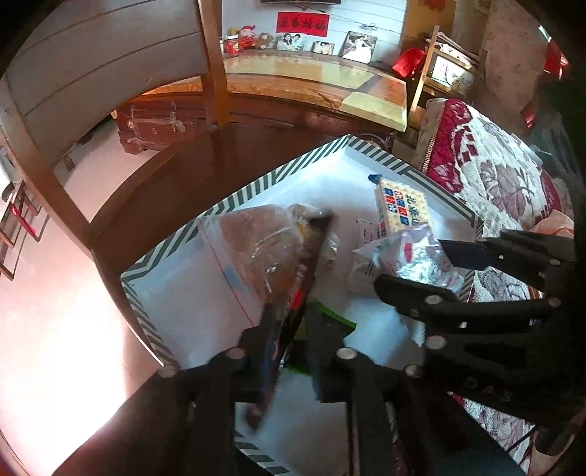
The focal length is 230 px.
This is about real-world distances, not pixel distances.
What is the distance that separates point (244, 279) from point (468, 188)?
0.459 metres

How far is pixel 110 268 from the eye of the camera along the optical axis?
0.189m

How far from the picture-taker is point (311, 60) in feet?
2.772

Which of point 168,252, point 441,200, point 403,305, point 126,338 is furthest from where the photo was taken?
point 126,338

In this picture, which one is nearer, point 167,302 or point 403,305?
point 403,305

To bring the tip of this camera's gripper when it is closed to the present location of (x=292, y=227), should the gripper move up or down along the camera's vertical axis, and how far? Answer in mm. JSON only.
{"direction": "up", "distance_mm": 53}

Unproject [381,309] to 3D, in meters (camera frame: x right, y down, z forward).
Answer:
(0.078, 0.049, 0.178)

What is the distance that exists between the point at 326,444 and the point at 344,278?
14.0 cm

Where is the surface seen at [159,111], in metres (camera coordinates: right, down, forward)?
(-0.550, -0.595, 0.694)

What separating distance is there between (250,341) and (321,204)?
0.186m

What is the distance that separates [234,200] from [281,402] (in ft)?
0.575

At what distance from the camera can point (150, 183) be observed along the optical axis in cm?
26.2

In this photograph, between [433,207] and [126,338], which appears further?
[126,338]

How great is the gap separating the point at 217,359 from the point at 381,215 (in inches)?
6.47

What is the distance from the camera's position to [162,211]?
23.5cm

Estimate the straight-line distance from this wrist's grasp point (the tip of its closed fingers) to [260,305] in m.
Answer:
0.020

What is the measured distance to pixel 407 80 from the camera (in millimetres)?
970

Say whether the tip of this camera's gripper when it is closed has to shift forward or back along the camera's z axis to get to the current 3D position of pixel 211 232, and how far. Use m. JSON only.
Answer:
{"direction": "forward", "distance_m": 0.027}

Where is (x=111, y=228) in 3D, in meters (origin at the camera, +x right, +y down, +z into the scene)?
(-0.225, -0.031, 0.218)

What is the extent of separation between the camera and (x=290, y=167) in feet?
0.772

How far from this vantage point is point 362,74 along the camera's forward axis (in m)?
0.721

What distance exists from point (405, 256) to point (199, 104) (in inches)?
31.18

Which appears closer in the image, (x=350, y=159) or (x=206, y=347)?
(x=206, y=347)

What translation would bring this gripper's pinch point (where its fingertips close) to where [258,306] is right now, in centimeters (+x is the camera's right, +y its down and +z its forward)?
(-1.9, -0.1, 0.8)

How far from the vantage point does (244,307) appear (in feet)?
0.457

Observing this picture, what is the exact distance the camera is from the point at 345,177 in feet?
0.887

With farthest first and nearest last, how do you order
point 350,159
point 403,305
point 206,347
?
point 350,159
point 206,347
point 403,305
